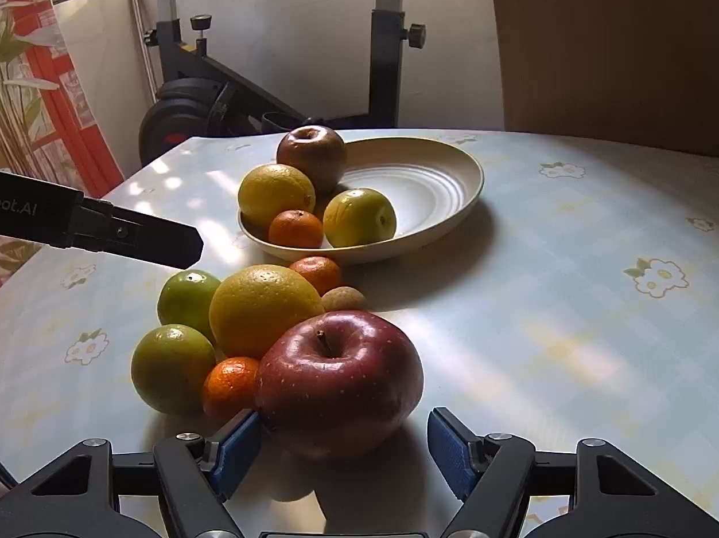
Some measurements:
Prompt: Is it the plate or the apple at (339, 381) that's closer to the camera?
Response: apple

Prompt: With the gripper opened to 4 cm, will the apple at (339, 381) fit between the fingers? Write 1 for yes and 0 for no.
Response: 0

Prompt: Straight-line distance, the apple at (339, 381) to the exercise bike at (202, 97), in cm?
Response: 106.4

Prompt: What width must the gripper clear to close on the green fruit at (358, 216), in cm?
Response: 4.6

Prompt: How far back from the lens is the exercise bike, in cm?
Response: 94.8

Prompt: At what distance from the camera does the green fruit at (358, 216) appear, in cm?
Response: 26.2

